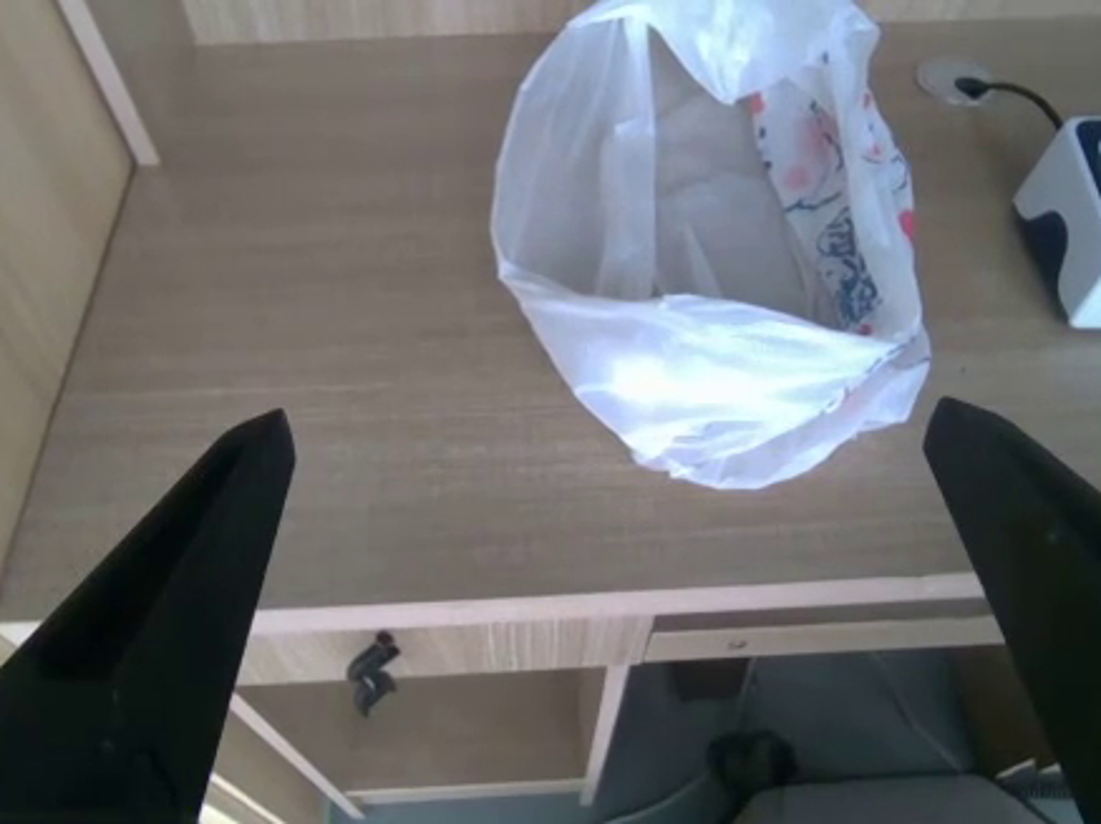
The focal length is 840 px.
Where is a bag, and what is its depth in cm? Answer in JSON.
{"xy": [706, 223], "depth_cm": 51.8}
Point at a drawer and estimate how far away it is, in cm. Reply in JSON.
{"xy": [593, 641], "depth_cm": 48.4}
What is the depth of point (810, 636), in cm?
50.0
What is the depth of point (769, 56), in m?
0.511
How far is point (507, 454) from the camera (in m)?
0.432
